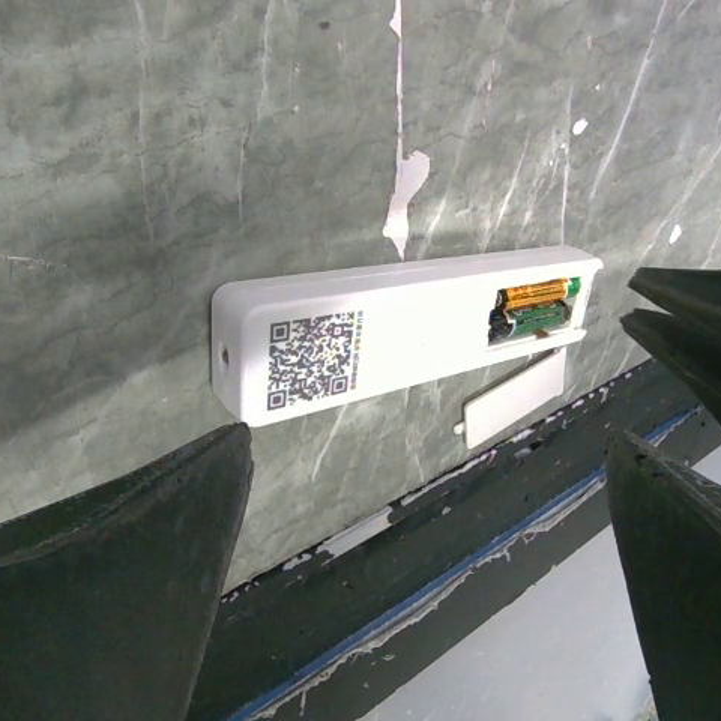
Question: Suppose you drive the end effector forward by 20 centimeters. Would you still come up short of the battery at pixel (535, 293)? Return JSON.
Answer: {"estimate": false}

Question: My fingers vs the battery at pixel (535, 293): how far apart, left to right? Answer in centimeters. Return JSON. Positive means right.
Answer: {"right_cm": 3.5}

